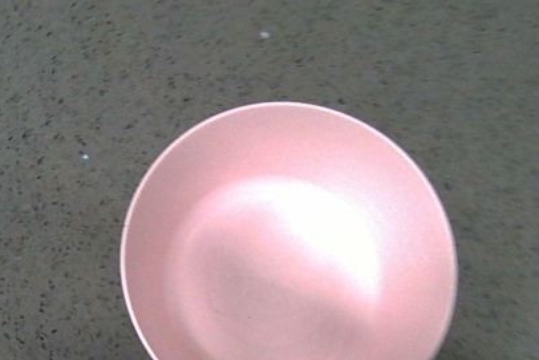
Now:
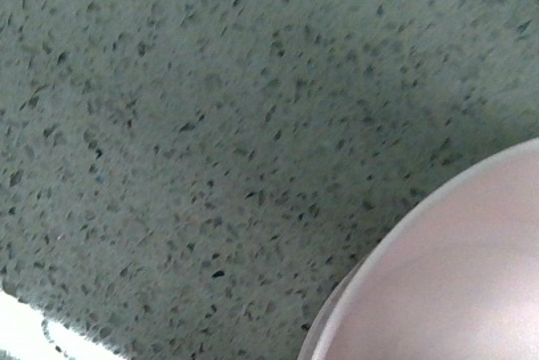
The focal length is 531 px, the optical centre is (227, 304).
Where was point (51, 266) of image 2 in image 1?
[62, 203]
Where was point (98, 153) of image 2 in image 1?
[84, 145]
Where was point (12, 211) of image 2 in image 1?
[39, 178]
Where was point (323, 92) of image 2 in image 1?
[199, 104]
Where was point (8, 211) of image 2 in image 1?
[37, 178]
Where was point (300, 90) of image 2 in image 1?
[187, 105]
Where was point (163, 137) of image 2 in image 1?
[118, 134]
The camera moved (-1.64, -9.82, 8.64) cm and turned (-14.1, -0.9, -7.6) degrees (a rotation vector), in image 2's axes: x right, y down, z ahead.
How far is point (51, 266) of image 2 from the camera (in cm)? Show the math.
Same point in image 1: (62, 203)
Lens distortion: small
Corrected for the turn = (62, 203) rotated by (14.1, 0.9, 7.6) degrees = (82, 36)
Disparity in y = 36 - 266 = -230 px
Pixels from centre = 36 - 304 = -268 px
Depth = (focal length × move down - pixels from centre × move ahead) / disparity = (531 × (-9.82) - (-268) × 8.64) / (-230) = (-5214.42 - (-2315.52)) / (-230) = -2898.9 / (-230) = 12.6 cm
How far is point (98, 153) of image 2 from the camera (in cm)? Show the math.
Same point in image 1: (84, 145)
Lens distortion: small
Corrected for the turn = (84, 145) rotated by (14.1, 0.9, 7.6) degrees = (111, -31)
Disparity in y = -31 - 153 = -184 px
Pixels from centre = -31 - 304 = -335 px
Depth = (focal length × move down - pixels from centre × move ahead) / disparity = (531 × (-9.82) - (-335) × 8.64) / (-184) = (-5214.42 - (-2894.4)) / (-184) = -2320.02 / (-184) = 12.6 cm
